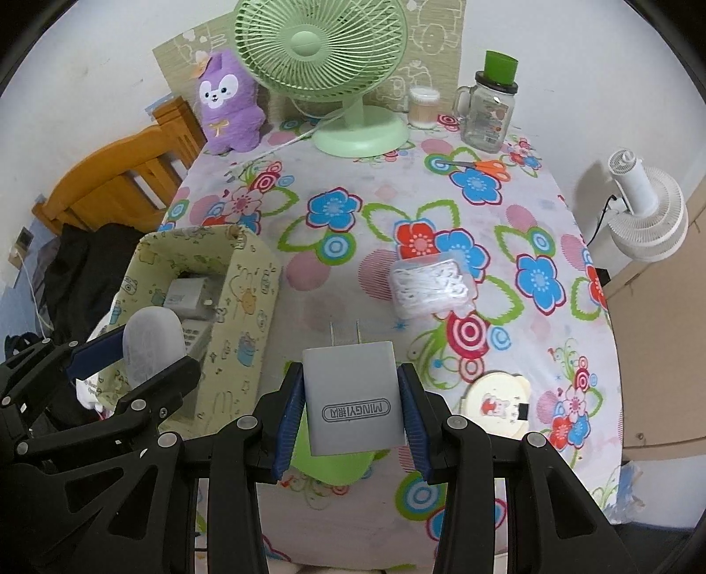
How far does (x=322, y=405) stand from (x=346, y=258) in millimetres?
234

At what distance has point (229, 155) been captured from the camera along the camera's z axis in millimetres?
450

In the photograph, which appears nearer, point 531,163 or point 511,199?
point 511,199

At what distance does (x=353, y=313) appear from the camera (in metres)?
0.290

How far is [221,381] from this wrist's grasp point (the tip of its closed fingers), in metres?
0.120

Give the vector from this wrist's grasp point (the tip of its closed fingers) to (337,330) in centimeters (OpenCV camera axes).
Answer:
(-1.5, -0.8, 15.5)

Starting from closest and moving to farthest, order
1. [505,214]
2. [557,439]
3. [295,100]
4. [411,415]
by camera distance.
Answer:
1. [411,415]
2. [557,439]
3. [505,214]
4. [295,100]

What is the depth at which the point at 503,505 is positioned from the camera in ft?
0.613

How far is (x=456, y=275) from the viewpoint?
282mm

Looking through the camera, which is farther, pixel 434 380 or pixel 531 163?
pixel 531 163

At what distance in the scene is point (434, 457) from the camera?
6.7cm

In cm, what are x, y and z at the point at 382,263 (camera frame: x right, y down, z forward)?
(3.6, -4.5, 31.2)

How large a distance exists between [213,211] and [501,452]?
45.7cm

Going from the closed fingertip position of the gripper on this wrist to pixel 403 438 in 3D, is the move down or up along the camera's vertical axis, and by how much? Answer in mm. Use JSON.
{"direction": "down", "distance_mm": 18}

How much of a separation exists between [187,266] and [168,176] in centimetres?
48.1

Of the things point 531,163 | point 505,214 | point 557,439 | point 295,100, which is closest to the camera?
point 557,439

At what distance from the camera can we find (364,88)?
0.275m

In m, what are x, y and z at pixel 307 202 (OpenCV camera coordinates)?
(-0.061, -0.141, 0.364)

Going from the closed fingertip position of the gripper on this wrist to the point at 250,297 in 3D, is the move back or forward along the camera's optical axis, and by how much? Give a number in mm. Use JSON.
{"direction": "forward", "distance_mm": 103}

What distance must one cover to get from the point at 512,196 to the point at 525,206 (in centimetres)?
2.5

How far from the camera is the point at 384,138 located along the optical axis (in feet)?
1.281

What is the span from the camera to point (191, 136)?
17.47 inches

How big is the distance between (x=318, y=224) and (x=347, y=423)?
11.38 inches

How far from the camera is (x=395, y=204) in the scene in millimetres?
347

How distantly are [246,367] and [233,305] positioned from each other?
6.1 centimetres

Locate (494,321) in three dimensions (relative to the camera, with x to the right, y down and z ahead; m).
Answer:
(0.159, 0.021, 0.270)

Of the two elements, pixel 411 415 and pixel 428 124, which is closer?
pixel 411 415
